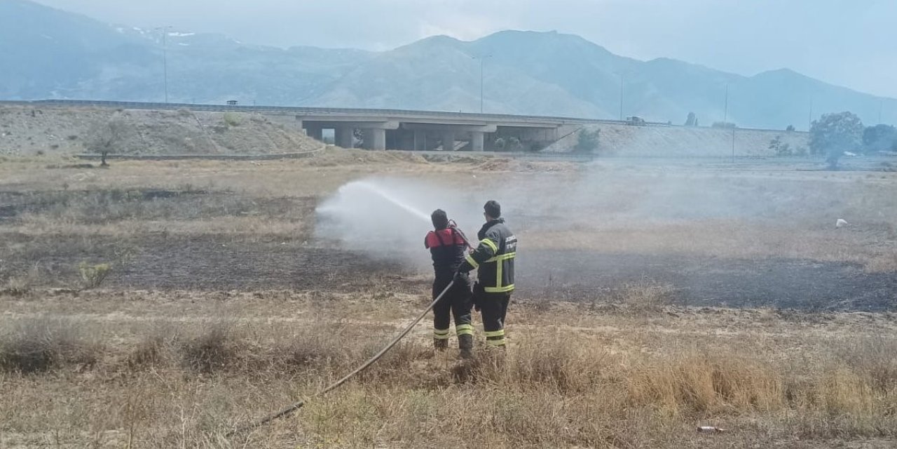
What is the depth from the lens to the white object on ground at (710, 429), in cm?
569.5
